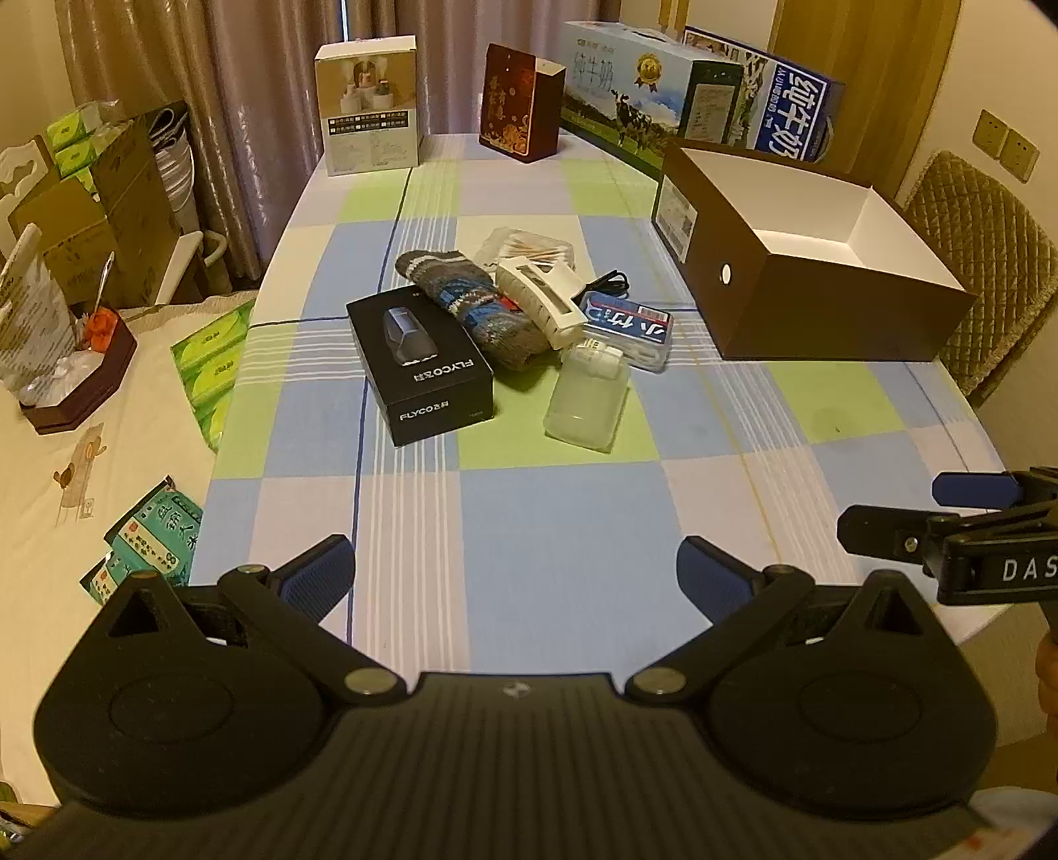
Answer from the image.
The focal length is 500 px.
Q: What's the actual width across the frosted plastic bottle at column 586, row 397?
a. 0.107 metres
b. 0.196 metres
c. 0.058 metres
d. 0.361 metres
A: c
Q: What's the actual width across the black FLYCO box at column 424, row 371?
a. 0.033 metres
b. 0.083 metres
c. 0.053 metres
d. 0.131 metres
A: b
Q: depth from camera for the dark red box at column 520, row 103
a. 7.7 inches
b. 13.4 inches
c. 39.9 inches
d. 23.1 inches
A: d
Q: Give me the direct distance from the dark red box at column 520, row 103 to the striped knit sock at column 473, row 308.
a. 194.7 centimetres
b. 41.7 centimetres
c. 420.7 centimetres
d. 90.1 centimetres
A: b
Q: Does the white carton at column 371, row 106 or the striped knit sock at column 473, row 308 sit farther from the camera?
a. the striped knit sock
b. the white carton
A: b
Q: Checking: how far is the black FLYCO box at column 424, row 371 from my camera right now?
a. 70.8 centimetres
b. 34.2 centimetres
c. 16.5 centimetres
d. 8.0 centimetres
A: b
